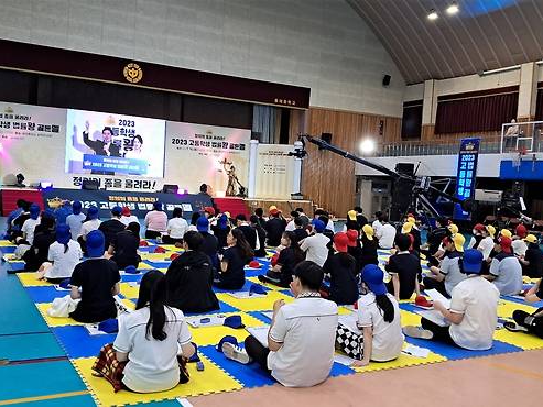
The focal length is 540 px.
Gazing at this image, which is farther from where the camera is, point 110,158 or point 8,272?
point 110,158

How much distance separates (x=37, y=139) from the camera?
65.5 feet

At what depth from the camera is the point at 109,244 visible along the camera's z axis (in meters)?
8.84

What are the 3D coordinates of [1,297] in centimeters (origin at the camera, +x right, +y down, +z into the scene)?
(-326, 114, 642)

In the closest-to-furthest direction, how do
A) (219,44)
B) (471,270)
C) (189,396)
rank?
(189,396) < (471,270) < (219,44)

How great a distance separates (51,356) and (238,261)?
3.45 meters

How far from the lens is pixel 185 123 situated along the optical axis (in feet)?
74.9

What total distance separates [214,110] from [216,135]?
157 cm

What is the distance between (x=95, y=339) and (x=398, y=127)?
26.1 meters

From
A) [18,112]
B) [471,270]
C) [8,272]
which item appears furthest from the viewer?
[18,112]

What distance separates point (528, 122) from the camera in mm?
22253

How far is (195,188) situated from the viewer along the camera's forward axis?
23.2 meters

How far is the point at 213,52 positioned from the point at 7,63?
8301 millimetres

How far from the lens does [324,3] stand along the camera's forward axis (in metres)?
26.1

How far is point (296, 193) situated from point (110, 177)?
8847 mm

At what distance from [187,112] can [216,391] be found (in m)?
20.8

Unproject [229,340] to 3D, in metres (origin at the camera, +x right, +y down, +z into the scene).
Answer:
(-0.38, 1.26, 4.94)

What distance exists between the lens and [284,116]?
2631 centimetres

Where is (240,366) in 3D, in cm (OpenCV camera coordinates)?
(-26, 138, 457)

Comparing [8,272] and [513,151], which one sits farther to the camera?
[513,151]

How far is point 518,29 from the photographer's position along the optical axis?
75.0 ft

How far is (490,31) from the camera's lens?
23799 millimetres

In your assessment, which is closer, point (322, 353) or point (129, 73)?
point (322, 353)
